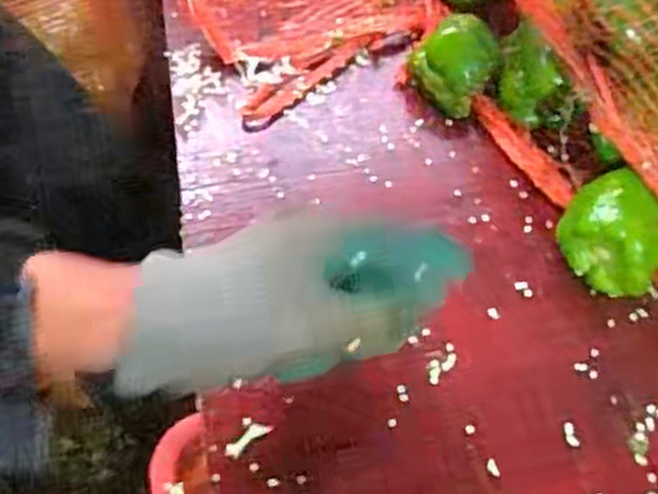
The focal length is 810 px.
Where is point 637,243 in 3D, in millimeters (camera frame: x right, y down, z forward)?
(189, -2, 493)

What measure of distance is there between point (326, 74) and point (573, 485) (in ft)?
1.08

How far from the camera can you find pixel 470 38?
556 mm

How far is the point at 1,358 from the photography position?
0.35 meters

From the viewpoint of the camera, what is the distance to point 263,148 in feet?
1.87

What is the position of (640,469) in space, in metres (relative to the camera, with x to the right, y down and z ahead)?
(0.179, 0.127, 0.467)

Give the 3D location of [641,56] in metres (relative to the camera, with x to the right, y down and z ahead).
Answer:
(0.190, -0.116, 0.488)

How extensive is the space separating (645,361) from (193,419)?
11.65 inches

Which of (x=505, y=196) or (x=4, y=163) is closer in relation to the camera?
(x=505, y=196)

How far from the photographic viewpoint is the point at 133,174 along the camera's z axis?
69.5cm

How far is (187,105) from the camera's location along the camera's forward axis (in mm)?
583

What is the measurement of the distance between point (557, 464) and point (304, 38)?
35.2cm

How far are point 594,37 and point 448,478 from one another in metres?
0.28

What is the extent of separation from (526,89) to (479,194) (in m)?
0.08

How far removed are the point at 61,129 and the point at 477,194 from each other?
13.59 inches

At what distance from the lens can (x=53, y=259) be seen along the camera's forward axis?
1.193ft

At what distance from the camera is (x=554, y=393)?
1.603ft

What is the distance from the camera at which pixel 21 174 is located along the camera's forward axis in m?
0.68

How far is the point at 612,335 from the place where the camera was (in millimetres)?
511
